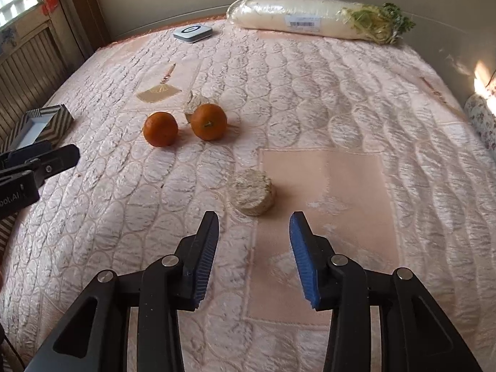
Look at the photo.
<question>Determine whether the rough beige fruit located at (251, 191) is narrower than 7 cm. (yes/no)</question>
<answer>Yes</answer>
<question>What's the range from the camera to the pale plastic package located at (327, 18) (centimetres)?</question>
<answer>28.6 cm</answer>
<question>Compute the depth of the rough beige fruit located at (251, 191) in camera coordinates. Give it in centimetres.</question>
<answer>14.4 cm</answer>
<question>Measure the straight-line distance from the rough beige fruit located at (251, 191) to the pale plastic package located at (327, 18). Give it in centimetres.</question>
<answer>31.1 cm</answer>
